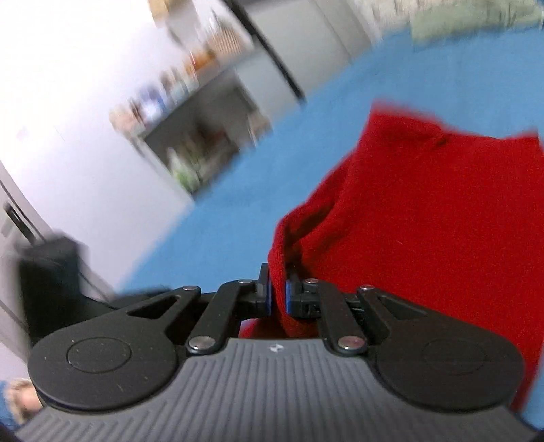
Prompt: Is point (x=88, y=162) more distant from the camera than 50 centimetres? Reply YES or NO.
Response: YES

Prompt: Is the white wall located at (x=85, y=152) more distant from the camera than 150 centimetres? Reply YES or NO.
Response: NO

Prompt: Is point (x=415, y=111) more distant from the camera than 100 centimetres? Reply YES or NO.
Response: NO

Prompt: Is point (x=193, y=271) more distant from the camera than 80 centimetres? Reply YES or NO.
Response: NO

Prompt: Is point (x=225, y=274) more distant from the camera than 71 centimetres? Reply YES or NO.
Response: NO

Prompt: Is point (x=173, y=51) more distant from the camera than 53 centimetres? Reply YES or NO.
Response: YES

